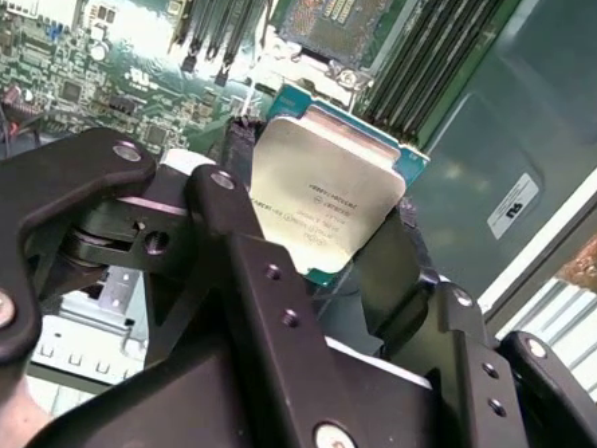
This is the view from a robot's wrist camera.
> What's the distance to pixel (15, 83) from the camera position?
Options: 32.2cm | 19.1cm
32.2cm
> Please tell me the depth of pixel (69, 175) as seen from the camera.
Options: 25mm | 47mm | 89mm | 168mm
89mm
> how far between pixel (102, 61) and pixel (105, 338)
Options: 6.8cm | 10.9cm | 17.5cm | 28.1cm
17.5cm
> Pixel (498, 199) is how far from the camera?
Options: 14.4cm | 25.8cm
25.8cm
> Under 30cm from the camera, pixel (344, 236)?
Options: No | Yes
Yes
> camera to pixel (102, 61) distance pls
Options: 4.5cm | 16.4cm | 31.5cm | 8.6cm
31.5cm
